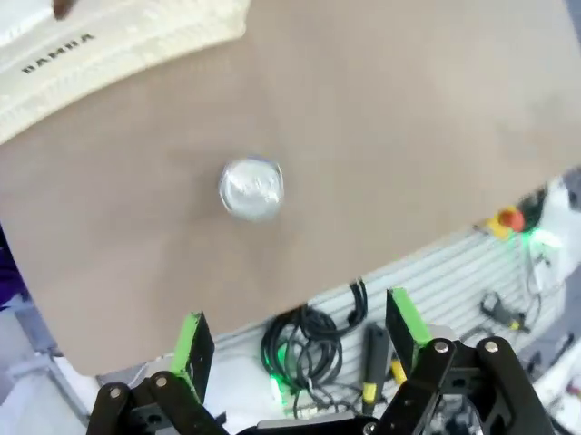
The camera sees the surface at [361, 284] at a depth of 23 inches.
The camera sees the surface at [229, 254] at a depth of 16 inches.
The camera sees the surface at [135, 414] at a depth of 4 inches.
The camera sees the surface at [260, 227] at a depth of 16 inches.
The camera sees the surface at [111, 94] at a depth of 13 inches.
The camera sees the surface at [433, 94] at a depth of 17 inches.
